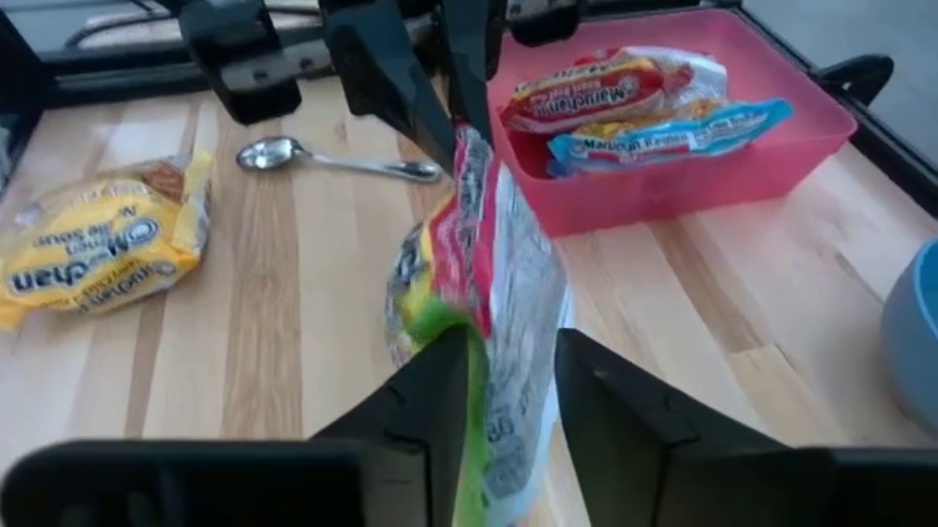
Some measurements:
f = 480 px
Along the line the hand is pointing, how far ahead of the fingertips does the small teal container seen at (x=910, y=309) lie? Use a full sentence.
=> The forward distance from the fingertips along the gripper's pointing direction to the small teal container seen at (x=910, y=309) is 5.1 inches.
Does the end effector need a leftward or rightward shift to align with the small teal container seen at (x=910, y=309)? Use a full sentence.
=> Relative to my fingers, the small teal container seen at (x=910, y=309) is on my right.
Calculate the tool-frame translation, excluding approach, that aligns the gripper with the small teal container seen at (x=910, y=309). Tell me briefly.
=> Move 8.7 inches right and 2.1 inches down.
